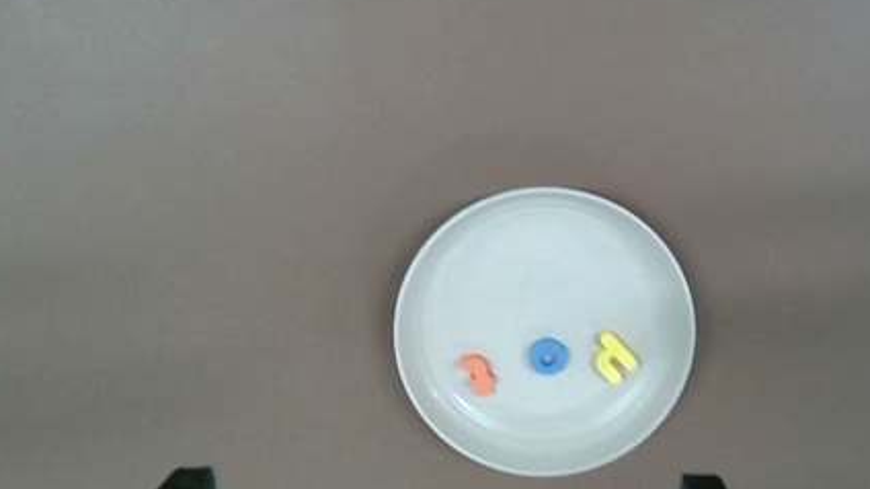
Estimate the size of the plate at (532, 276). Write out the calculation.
Physical span ≈ 19.8 cm
Edges: (394, 331), (694, 331)
Apparent span = 694 - 394 = 300 px
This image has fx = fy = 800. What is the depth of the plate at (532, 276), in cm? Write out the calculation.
Distance from the camera = focal length × physical span / apparent span = 800 × 19.8 / 300 = 52.8 cm
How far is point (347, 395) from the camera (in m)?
0.554
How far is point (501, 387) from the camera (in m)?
0.550
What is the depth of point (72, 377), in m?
0.552
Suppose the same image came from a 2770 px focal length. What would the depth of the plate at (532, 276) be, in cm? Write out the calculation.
Distance from the camera = focal length × physical span / apparent span = 2770 × 19.8 / 300 = 182.8 cm
